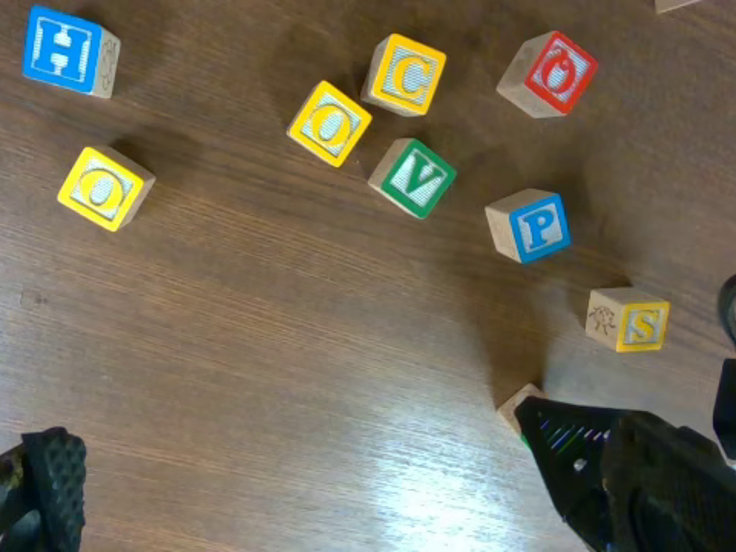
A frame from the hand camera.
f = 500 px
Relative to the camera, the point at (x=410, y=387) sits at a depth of 32 centimeters.
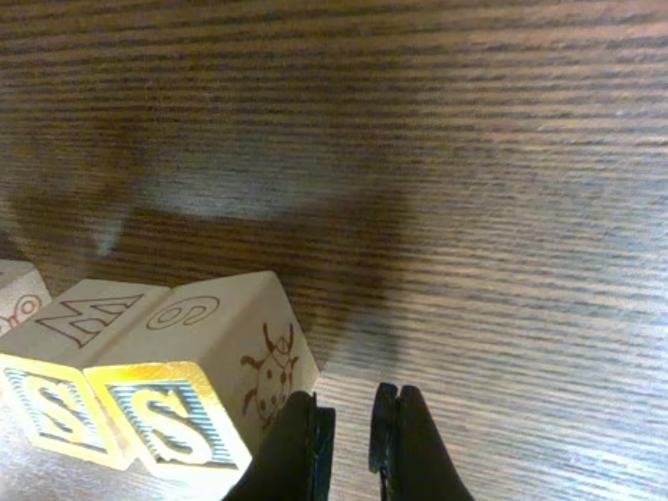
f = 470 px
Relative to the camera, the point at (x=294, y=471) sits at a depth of 6 centimeters.
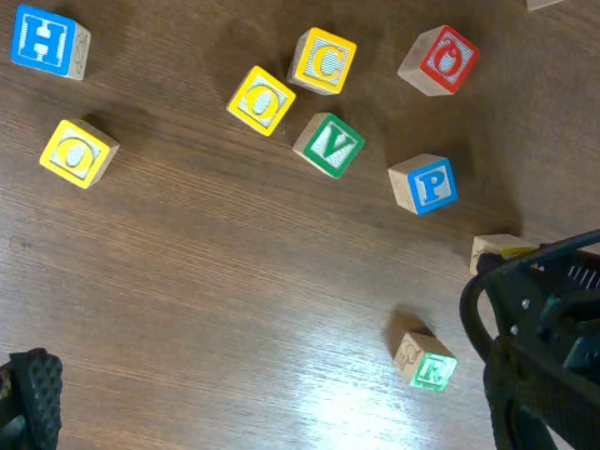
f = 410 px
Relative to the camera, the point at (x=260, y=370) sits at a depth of 32 centimeters.
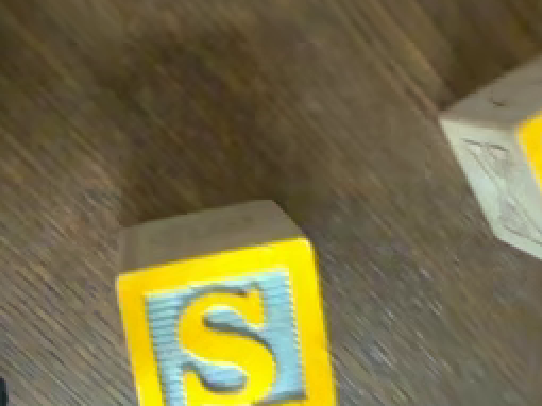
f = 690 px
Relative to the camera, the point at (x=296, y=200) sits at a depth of 14 centimeters.
